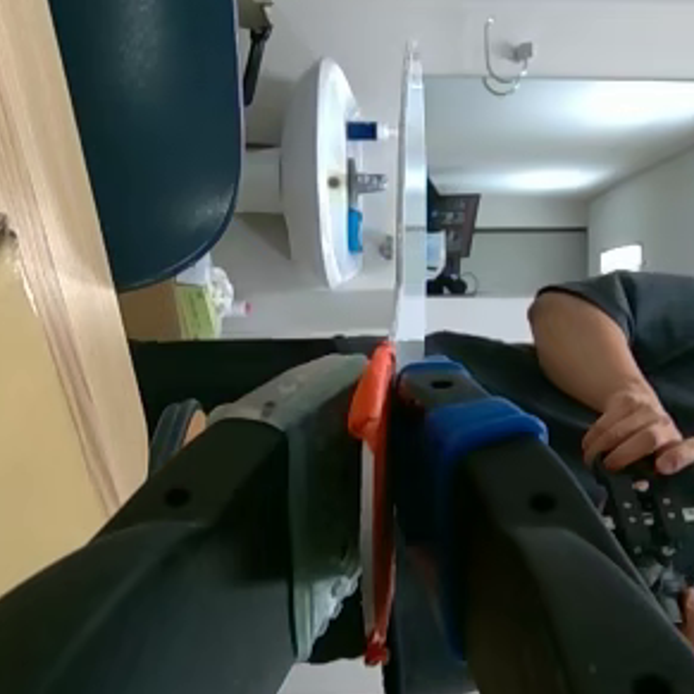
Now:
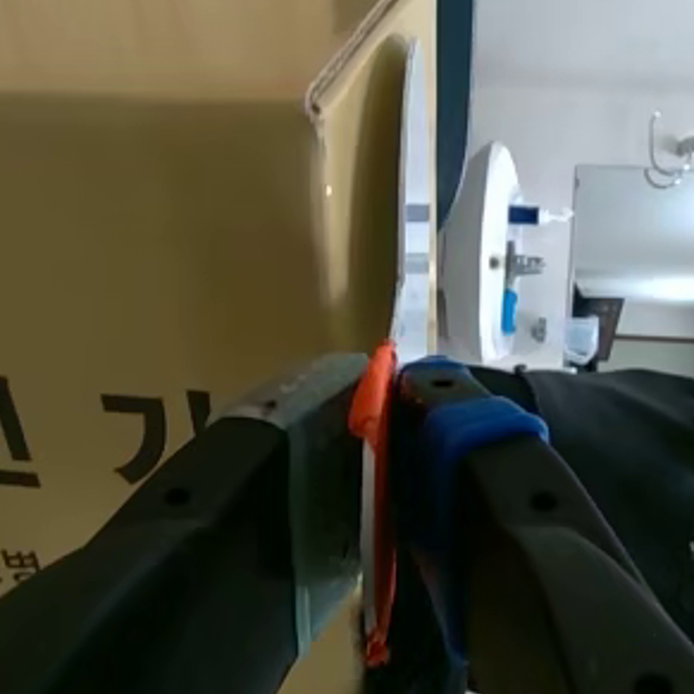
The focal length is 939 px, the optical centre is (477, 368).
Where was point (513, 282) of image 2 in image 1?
[356, 201]
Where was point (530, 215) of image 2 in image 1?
[369, 131]
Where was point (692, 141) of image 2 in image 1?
[528, 47]
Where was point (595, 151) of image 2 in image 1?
[430, 60]
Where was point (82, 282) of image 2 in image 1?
out of view
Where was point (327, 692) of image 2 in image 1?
out of view
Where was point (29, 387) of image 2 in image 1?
out of view
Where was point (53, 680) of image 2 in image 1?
on the gripper
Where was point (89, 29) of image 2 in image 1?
out of view
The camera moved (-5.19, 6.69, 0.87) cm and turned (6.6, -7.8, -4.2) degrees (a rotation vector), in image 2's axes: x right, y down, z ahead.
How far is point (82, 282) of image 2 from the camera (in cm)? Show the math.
Same point in image 1: out of view, so can't triangulate
Depth: about 11.3 cm
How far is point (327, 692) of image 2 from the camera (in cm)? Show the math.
Same point in image 1: out of view, so can't triangulate
Depth: about 14.9 cm
